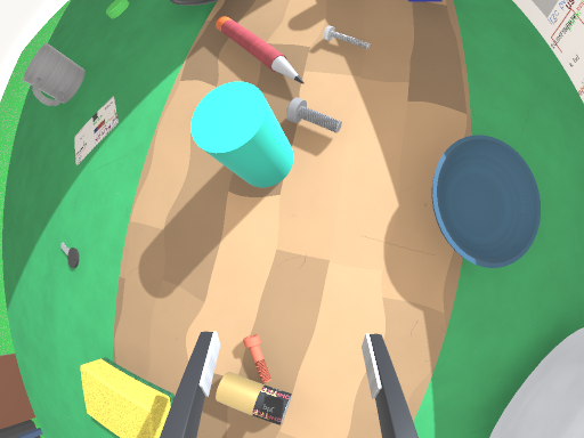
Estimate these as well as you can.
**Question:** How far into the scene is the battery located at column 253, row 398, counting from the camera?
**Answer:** 0.153 metres

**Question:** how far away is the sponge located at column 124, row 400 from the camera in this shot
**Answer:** 0.158 metres

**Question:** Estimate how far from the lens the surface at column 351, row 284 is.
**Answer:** 0.174 metres

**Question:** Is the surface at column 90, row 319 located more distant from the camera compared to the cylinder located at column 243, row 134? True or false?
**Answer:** true

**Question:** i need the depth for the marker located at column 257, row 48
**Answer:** 0.201 metres

